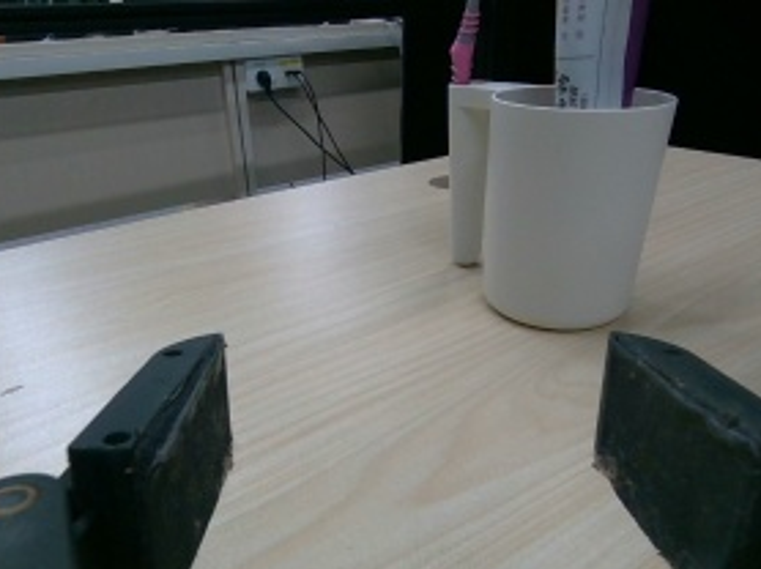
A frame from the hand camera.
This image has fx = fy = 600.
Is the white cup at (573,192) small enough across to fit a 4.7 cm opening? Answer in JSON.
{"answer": false}
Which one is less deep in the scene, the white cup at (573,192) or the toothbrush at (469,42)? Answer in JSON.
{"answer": "white cup"}
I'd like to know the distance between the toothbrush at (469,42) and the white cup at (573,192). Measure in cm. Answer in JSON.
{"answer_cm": 10.7}
